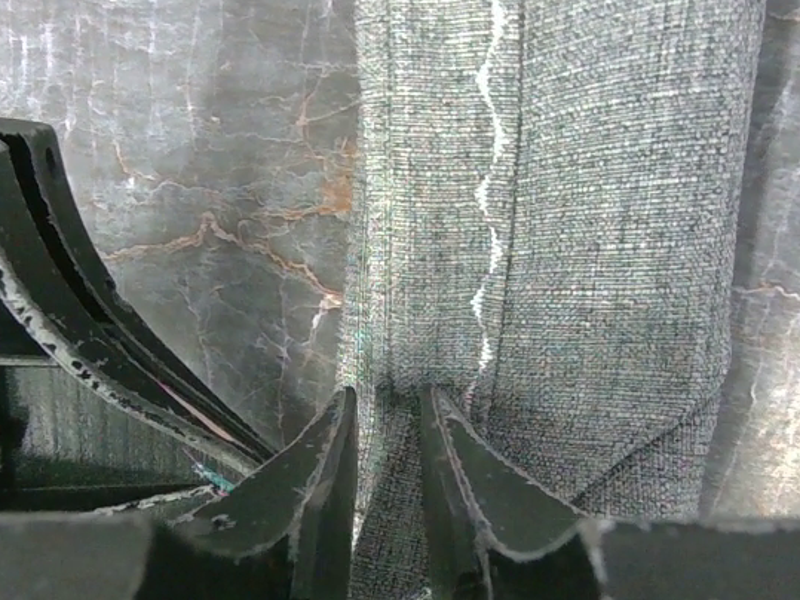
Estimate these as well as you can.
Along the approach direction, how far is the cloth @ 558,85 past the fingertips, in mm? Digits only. 39
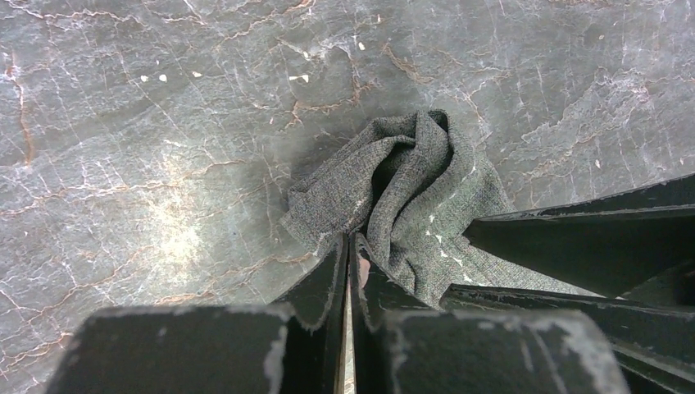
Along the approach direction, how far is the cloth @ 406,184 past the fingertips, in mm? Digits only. 18
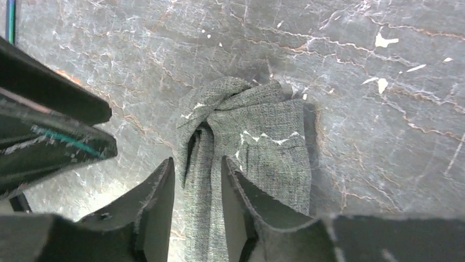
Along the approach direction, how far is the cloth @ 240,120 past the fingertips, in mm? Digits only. 41
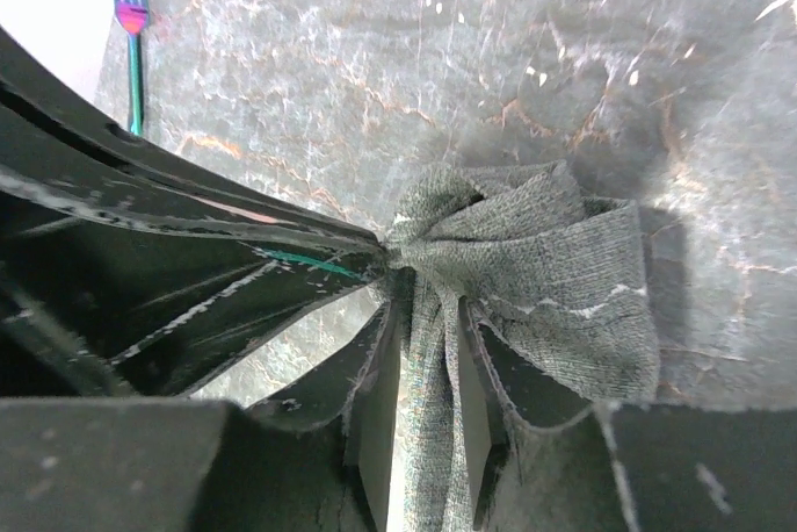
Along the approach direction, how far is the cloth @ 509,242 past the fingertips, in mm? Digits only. 7
